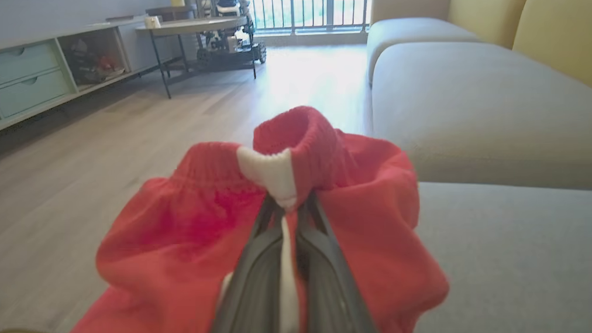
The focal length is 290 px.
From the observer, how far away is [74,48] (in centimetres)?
197.1

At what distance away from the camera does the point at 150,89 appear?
225.8cm

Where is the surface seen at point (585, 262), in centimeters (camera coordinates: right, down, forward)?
(26.7, 8.9, 25.5)

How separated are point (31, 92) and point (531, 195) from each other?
2.103 metres

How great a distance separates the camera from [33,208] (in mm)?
1004

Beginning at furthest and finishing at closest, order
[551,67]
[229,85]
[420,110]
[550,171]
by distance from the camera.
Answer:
[229,85] → [551,67] → [420,110] → [550,171]

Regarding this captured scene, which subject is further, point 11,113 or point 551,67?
point 11,113

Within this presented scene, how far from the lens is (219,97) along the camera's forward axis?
78.87 inches

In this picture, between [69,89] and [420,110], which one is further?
[69,89]

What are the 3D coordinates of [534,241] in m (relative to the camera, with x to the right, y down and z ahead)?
(0.240, 0.075, 0.284)

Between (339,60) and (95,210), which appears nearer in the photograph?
(95,210)

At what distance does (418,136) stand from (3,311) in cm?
106.3

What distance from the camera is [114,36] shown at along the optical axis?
1.973 m

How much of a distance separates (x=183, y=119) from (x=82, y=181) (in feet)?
2.215

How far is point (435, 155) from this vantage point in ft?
1.782

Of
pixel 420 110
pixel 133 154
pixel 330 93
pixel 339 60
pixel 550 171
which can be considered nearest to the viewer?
pixel 550 171

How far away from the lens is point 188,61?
2.830 metres

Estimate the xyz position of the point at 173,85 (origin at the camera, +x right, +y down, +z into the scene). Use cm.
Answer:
(-101.5, -67.2, 233.8)

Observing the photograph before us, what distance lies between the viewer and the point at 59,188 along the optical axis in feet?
3.663

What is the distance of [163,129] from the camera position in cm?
155.8

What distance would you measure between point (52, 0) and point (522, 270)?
107.89 inches

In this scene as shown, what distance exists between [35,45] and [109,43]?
602mm

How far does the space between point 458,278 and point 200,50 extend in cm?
295.9
